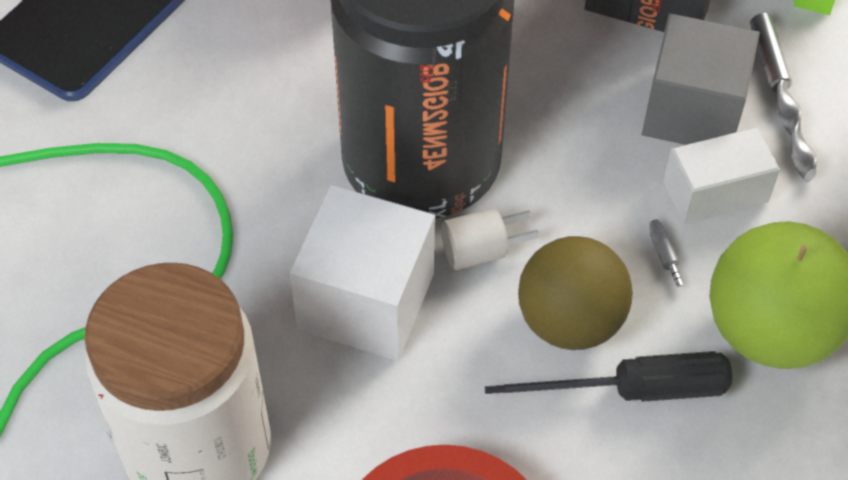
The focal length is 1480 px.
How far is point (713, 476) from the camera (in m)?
0.712
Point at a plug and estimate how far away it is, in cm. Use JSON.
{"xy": [665, 250], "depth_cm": 77.2}
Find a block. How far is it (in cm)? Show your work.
Pixel: (363, 272)
Edge pixels: (340, 342), (384, 201)
Span in pixels = sqrt((384 - 340)^2 + (342 - 201)^2) = 148 px
Real span ≈ 7.5 cm
Depth = focal length * real span / span in pixels = 1480 * 7.5 / 148 = 75.0 cm
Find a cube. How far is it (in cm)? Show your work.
Pixel: (699, 81)
Edge pixels: (688, 143), (713, 22)
Span in pixels = sqrt((713 - 688)^2 + (143 - 22)^2) = 124 px
Real span ≈ 6.7 cm
Depth = focal length * real span / span in pixels = 1480 * 6.7 / 124 = 80.0 cm
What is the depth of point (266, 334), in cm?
75.3
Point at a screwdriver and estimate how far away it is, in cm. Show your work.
Pixel: (650, 378)
Edge pixels: (484, 390), (731, 372)
Span in pixels = sqrt((731 - 484)^2 + (390 - 372)^2) = 248 px
Real span ≈ 12.1 cm
Depth = focal length * real span / span in pixels = 1480 * 12.1 / 248 = 72.2 cm
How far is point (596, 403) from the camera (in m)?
0.733
